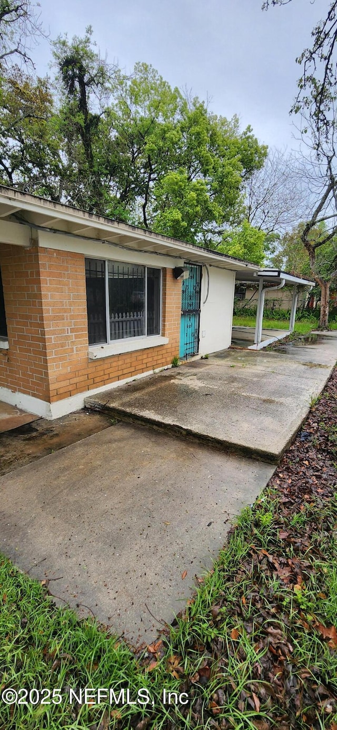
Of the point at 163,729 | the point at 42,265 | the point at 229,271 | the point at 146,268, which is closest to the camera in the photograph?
the point at 163,729

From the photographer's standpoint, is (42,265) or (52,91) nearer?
(42,265)

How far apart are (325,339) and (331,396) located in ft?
25.5

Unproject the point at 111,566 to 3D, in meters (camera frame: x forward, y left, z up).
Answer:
(1.85, 0.34, -1.20)

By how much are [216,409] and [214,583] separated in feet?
8.33

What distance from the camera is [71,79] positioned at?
13461mm

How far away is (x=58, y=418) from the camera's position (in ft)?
13.5

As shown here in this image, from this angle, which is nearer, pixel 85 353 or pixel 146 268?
pixel 85 353

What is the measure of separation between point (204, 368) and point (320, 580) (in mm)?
4990

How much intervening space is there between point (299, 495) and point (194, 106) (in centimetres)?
1984

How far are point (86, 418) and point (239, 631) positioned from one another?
3.06 metres

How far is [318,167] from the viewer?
27.3 ft

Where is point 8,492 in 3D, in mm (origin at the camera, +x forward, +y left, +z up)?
(2559, 1320, -1044)

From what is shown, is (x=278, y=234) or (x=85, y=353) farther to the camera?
(x=278, y=234)

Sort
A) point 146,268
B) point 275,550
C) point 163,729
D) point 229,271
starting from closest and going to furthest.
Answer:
point 163,729 → point 275,550 → point 146,268 → point 229,271

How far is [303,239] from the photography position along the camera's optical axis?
13.3 m

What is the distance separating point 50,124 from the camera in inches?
469

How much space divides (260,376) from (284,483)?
3449mm

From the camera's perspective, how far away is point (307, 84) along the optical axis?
3.89m

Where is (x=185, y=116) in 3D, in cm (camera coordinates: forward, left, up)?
(1619, -86, 1291)

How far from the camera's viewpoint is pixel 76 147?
13141 mm

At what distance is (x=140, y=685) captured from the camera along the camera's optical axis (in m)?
1.29

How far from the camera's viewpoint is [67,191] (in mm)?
13289
